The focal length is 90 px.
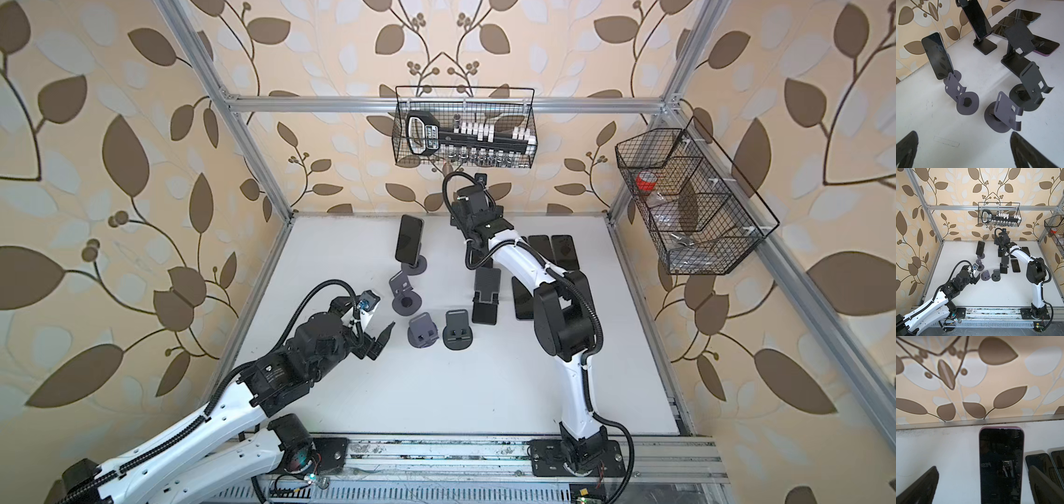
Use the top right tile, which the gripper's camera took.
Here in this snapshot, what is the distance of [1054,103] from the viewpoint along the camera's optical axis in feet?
0.962

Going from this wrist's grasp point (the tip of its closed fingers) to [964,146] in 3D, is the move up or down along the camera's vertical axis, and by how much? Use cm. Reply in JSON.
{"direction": "down", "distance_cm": 11.6}

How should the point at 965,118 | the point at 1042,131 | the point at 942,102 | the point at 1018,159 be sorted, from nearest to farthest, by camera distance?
the point at 1018,159 → the point at 1042,131 → the point at 965,118 → the point at 942,102

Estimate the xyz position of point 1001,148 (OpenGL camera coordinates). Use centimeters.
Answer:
(5.2, -15.3, -25.1)

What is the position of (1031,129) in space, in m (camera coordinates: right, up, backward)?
(0.127, -0.108, -0.267)

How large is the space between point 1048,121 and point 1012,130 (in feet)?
0.292

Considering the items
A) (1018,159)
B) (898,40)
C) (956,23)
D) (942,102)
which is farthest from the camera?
(956,23)

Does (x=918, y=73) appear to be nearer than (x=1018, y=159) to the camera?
No

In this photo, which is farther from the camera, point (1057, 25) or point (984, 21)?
point (1057, 25)

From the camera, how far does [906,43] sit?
0.419 m

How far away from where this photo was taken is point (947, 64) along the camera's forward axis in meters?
0.329

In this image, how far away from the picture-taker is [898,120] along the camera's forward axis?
334 mm

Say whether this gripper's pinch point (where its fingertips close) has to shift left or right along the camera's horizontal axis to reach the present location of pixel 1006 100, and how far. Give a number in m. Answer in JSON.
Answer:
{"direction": "right", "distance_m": 0.078}

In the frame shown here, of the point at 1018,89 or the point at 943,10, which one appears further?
the point at 943,10

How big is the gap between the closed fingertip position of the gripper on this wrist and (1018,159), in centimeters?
5.1

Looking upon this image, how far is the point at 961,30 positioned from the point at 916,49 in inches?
11.42

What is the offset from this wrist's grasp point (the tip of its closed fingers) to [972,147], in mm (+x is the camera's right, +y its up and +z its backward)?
(-6, -112, -166)

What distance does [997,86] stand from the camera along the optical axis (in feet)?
1.139

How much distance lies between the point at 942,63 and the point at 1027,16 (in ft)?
1.613

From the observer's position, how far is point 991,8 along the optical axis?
2.072 feet

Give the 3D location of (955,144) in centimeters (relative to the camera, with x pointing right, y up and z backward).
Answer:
(-7.3, -16.5, -26.7)

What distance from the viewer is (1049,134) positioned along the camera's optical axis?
257 mm

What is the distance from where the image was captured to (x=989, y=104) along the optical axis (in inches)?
12.48

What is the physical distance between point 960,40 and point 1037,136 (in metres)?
0.541

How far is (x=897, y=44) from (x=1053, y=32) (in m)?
0.698

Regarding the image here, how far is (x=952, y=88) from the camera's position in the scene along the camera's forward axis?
0.820ft

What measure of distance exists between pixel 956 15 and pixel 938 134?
56.0cm
